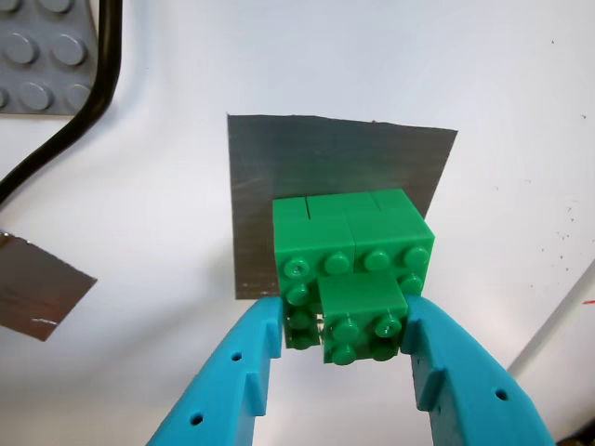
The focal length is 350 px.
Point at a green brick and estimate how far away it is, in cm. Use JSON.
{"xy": [364, 304], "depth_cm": 6.2}
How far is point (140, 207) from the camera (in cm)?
7.8
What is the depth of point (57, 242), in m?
0.082
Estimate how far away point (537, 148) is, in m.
0.078
